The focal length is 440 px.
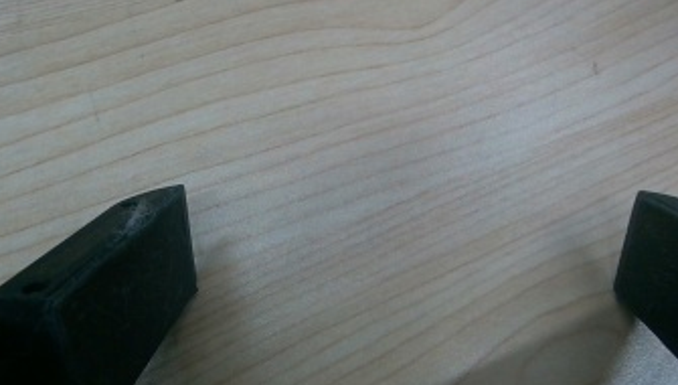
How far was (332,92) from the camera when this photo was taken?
11.9cm

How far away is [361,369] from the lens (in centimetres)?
9.0

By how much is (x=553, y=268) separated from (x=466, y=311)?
0.074 feet

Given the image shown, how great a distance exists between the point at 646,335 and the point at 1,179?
154 mm

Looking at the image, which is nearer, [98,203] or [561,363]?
[561,363]

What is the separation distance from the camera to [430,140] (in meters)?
0.111

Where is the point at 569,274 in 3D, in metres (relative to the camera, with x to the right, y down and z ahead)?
(0.052, 0.018, 0.095)

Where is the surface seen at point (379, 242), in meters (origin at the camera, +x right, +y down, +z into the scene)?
(0.009, 0.011, 0.101)

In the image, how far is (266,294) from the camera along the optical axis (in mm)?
97

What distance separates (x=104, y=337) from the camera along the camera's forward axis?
0.064 meters

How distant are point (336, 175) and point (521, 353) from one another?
57mm

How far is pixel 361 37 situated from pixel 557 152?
2.47 inches

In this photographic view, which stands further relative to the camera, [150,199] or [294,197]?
[294,197]

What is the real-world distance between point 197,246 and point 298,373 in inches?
1.45

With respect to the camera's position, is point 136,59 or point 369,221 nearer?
point 369,221

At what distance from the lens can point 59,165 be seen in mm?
114

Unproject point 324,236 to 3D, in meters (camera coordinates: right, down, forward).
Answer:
(-0.003, 0.010, 0.102)

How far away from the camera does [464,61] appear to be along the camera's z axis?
0.397ft

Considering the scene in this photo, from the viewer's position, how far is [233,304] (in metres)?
0.097

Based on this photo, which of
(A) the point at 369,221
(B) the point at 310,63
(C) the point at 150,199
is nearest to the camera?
(C) the point at 150,199

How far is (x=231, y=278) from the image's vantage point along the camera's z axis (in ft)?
0.326

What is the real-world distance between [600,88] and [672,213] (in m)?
0.060

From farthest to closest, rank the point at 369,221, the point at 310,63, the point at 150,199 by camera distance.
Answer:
the point at 310,63
the point at 369,221
the point at 150,199
